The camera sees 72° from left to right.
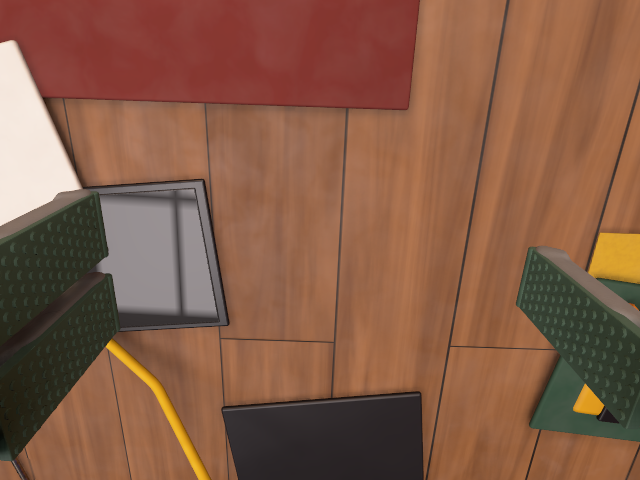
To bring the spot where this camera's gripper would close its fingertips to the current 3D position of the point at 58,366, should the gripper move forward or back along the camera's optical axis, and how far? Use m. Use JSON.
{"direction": "back", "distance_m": 0.033}

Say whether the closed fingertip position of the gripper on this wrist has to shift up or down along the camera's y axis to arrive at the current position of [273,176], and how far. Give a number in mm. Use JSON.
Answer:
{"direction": "up", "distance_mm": 79}

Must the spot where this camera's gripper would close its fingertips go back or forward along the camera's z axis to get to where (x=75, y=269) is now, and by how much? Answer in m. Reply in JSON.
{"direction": "back", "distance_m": 0.026}

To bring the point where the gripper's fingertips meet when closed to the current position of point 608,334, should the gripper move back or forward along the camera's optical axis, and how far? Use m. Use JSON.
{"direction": "back", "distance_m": 0.050}

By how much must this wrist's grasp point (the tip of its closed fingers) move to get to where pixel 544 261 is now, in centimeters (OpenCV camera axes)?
(8.3, -0.4, -1.5)

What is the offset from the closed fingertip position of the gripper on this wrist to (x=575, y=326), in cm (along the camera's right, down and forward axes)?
(8.3, 1.6, -3.4)

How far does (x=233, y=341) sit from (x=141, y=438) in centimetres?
21.0

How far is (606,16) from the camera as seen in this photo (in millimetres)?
400

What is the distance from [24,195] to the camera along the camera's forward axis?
45.7cm

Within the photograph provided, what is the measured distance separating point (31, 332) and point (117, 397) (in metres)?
0.502

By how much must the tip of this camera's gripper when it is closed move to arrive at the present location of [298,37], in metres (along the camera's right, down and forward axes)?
(-0.019, -0.199, 0.228)

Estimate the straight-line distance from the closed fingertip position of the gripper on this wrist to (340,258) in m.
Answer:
0.319

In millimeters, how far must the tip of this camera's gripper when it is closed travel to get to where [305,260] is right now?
319

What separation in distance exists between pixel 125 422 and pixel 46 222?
54.7 cm

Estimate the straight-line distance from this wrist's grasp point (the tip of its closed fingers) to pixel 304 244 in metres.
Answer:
0.312

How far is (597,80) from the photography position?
0.420m

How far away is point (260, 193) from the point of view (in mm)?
466

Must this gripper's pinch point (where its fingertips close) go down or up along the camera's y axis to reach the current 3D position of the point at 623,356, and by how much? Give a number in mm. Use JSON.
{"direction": "down", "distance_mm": 20}

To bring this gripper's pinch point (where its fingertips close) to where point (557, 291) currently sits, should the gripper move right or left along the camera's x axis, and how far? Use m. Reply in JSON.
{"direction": "right", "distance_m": 0.083}

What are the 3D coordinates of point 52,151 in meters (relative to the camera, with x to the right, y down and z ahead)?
(-0.269, -0.089, 0.439)
